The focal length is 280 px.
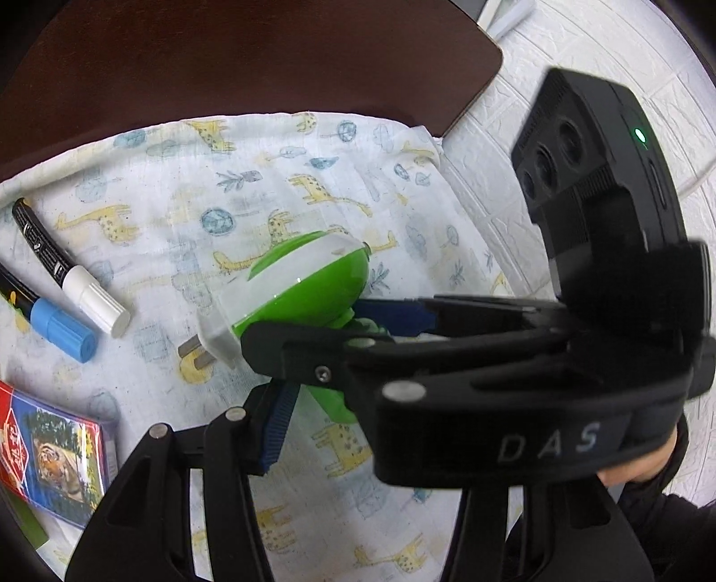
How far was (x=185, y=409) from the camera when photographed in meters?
0.099

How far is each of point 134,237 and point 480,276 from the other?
279mm

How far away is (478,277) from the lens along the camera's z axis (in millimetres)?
246

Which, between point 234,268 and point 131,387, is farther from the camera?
point 234,268

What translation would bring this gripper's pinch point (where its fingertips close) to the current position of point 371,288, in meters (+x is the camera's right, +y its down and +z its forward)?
(0.008, -0.038, 0.048)

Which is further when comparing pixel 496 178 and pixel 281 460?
pixel 496 178

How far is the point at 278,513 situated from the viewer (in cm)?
9.6

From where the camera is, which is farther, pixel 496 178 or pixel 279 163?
pixel 496 178

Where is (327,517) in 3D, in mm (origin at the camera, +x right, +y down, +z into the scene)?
(-16, 114, 105)

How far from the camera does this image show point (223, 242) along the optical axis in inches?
5.57

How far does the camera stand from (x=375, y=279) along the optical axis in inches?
7.20

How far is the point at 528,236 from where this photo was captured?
12.50 inches

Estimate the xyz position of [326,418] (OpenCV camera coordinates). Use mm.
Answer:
(-17, 64, 130)

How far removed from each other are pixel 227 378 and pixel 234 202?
0.105m

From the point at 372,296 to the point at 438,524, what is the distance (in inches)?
6.40

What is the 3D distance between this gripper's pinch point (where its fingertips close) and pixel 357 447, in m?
0.048

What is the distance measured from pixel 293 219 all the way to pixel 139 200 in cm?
10.5

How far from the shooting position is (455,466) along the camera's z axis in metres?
0.046

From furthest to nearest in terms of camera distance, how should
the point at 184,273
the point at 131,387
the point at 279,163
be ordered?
1. the point at 279,163
2. the point at 184,273
3. the point at 131,387

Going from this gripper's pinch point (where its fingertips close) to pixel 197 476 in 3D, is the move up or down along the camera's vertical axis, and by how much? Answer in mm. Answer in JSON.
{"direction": "down", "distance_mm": 49}

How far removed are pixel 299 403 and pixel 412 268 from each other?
128mm

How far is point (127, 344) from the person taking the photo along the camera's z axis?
3.73 inches

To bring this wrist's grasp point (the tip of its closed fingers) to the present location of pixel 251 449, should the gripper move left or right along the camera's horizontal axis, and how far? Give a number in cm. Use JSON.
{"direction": "left", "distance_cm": 3.1}

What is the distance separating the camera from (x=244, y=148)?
16.7cm

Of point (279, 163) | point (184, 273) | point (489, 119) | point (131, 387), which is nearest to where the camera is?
point (131, 387)

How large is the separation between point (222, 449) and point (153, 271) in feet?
0.341

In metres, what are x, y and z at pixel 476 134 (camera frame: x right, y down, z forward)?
(0.157, -0.213, 0.302)
